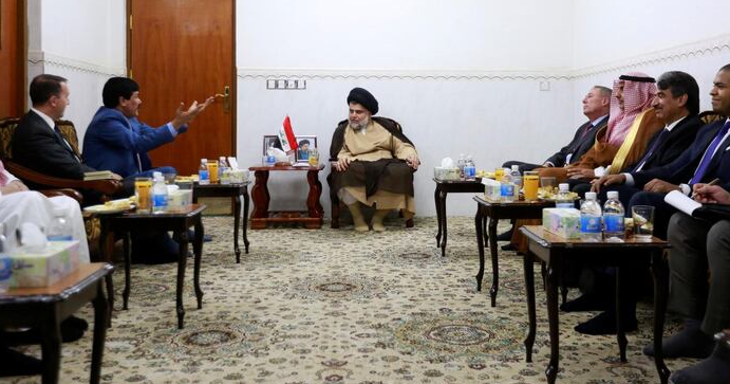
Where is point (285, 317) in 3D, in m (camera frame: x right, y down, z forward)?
(-0.38, 0.61, 3.42)

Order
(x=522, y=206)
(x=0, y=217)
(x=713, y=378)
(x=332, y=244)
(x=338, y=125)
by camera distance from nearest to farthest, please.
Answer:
(x=713, y=378), (x=0, y=217), (x=522, y=206), (x=332, y=244), (x=338, y=125)

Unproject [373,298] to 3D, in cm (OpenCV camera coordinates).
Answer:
(5, 57, 381)

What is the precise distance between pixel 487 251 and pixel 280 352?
280 centimetres

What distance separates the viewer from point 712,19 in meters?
4.60

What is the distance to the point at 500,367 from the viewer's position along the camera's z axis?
2.73 metres

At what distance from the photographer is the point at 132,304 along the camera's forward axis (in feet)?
12.0

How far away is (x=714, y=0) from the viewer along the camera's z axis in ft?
15.0

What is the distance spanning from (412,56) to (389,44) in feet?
0.86

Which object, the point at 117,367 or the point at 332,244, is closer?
the point at 117,367

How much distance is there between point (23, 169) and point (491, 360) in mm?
2791

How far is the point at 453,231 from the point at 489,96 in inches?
66.0

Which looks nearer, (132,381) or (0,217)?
(132,381)

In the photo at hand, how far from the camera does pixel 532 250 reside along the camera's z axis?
2686 mm

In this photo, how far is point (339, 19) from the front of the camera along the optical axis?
7068 millimetres

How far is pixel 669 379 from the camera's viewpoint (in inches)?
101

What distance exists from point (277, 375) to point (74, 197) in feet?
5.75

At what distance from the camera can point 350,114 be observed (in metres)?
6.56

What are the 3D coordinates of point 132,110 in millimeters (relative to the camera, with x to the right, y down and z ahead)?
(-1682, -589, 5073)

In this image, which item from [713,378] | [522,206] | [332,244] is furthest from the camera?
[332,244]

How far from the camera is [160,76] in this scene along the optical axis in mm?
7049

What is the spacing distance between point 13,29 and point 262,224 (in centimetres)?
258

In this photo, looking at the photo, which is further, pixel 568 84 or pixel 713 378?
pixel 568 84
